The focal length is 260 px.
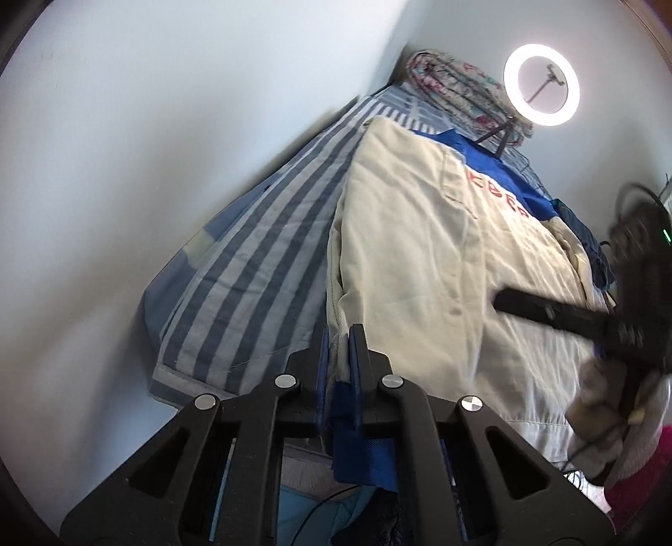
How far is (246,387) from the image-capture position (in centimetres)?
15.0

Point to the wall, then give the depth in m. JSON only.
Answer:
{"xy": [168, 147], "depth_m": 0.132}

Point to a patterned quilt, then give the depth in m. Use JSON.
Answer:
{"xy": [462, 93], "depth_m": 0.966}

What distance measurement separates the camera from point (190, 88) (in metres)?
0.117

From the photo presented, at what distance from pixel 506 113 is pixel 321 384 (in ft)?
4.840

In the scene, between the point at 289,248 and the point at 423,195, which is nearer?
the point at 289,248

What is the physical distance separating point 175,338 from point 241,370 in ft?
0.172

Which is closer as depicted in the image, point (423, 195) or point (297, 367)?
point (297, 367)

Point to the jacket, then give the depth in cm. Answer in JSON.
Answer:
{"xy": [420, 252], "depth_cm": 24.4}

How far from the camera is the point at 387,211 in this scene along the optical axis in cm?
26.5

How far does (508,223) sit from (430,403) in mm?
472

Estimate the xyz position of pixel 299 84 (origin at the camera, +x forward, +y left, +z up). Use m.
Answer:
(0.263, 0.046, 0.226)

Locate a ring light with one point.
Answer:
(542,90)

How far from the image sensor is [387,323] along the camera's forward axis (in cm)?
18.9

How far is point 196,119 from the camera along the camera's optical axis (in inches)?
5.62

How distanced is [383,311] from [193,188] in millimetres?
183

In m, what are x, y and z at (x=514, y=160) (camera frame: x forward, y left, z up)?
(1.070, -0.952, 0.571)

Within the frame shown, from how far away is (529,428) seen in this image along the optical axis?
0.561 ft

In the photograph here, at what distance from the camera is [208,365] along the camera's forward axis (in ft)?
0.495

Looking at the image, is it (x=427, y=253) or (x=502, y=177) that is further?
(x=502, y=177)

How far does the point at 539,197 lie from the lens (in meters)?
0.560
